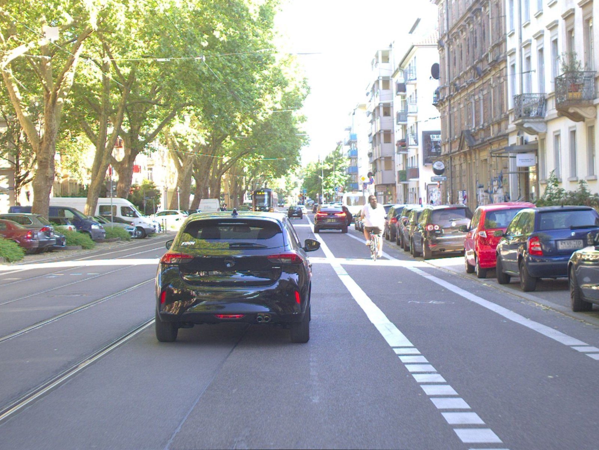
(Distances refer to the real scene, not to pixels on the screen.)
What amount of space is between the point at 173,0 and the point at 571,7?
51.0ft

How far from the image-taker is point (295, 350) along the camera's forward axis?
13840 millimetres

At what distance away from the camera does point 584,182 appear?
47064 millimetres

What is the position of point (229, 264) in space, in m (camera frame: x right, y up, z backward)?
(-0.72, -0.40, -13.26)

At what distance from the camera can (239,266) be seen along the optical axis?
43.6 feet

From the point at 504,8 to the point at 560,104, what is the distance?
44.5 ft

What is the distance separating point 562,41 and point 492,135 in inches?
738

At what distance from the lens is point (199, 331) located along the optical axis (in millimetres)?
13809

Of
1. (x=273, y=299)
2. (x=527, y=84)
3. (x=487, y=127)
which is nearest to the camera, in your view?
(x=273, y=299)

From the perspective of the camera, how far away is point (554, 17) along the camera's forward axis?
171 feet

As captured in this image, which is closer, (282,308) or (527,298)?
(282,308)

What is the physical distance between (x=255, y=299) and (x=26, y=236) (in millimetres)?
36881

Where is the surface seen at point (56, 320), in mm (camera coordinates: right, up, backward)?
(-3406, -1320, -17947)

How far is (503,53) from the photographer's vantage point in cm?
6443

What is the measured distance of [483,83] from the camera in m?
71.8

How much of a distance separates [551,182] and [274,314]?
41.7 meters

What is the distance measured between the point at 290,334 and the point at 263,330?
1.64 ft

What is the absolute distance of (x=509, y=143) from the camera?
6319 cm

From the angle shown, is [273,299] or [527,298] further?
[527,298]

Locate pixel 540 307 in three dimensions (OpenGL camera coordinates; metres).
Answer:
(3.67, -1.25, -19.60)

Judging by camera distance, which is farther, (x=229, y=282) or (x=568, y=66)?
(x=568, y=66)

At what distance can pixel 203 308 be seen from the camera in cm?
1310

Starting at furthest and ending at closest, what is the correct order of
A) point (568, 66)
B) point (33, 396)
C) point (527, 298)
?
point (568, 66) > point (527, 298) > point (33, 396)
